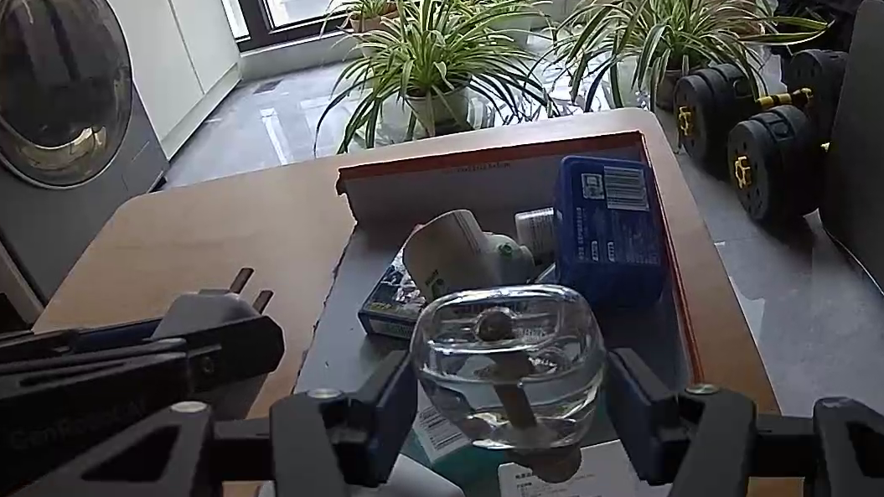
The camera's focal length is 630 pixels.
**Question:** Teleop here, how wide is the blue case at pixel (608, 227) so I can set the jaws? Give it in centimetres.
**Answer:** 6.0 cm

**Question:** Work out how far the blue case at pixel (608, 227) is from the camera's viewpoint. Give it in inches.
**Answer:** 13.7 in

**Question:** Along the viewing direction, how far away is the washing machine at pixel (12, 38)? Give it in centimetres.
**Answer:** 93.7 cm

